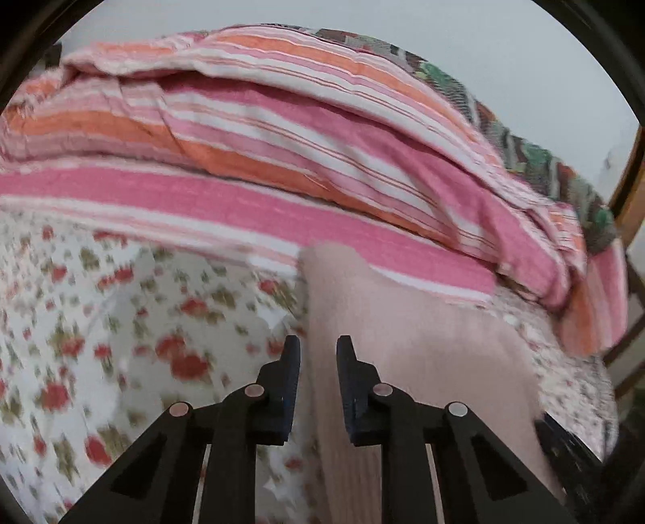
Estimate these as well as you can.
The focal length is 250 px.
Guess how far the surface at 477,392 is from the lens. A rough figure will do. 14 cm
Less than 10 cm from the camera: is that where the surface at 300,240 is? No
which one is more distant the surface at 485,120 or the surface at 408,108 The surface at 485,120
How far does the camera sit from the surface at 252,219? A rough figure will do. 23 cm
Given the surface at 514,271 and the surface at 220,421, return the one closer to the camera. The surface at 220,421
